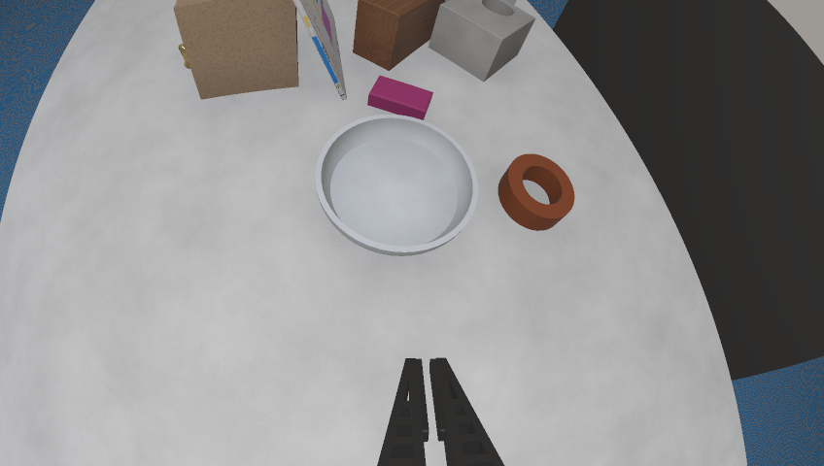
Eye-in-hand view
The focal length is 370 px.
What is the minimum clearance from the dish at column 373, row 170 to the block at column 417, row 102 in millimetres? 18mm.
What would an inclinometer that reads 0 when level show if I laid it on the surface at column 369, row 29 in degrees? 90°.
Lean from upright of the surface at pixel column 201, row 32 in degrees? 0°.
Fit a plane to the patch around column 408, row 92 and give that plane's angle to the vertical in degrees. 90°.
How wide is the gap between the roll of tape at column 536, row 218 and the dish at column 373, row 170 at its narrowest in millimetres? 24mm.
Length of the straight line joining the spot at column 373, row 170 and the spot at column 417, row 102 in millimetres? 67mm.
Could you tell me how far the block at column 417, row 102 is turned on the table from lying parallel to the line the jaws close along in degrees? 17°.
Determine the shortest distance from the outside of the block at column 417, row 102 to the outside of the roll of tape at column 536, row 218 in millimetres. 72mm.
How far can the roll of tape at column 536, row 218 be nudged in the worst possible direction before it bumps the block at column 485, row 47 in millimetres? 96mm.
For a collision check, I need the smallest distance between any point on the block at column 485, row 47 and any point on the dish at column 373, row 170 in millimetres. 100mm.
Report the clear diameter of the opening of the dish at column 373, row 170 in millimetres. 94mm.
